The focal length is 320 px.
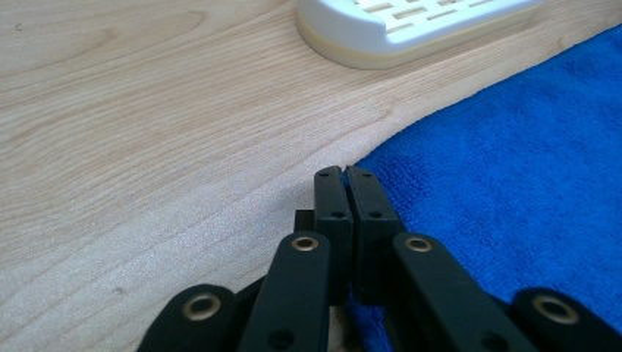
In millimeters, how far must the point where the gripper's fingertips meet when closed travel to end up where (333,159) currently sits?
20

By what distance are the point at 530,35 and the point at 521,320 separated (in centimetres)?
19.7

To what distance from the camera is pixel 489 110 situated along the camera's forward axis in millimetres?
147

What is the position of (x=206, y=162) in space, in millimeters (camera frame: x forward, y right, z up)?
(119, -39, 5)

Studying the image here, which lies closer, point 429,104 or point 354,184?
point 354,184

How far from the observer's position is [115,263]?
98 mm

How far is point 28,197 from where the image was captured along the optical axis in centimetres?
10.4

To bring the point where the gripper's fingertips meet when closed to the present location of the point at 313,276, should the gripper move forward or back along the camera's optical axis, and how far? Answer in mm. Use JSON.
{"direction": "back", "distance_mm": 52}

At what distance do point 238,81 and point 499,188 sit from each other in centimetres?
11.9

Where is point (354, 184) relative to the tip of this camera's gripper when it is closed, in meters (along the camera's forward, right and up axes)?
(-0.020, 0.003, 0.005)

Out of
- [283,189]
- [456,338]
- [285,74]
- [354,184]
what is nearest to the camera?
[456,338]

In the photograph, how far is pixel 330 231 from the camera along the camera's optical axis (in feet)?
0.25

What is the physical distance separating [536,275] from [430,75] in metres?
0.10

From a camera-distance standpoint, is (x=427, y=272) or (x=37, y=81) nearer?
(x=427, y=272)

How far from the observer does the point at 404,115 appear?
0.14 meters

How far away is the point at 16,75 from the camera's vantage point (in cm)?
12.7

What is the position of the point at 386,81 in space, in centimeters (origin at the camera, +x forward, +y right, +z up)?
(15.4, 3.6, 4.6)

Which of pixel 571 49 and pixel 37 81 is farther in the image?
pixel 571 49

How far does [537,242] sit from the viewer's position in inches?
4.58

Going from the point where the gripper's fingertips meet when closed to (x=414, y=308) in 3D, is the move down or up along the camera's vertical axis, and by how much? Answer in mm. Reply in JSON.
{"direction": "down", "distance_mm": 18}

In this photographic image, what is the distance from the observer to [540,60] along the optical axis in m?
0.18

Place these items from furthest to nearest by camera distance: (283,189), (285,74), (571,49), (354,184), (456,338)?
(571,49)
(285,74)
(283,189)
(354,184)
(456,338)

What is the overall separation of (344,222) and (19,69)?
148 millimetres

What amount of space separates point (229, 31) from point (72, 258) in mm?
119

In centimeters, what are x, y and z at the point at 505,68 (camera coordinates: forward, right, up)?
(17.1, 10.5, 5.8)

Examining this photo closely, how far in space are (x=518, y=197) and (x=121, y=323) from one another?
0.14 metres

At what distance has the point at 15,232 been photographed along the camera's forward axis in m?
0.10
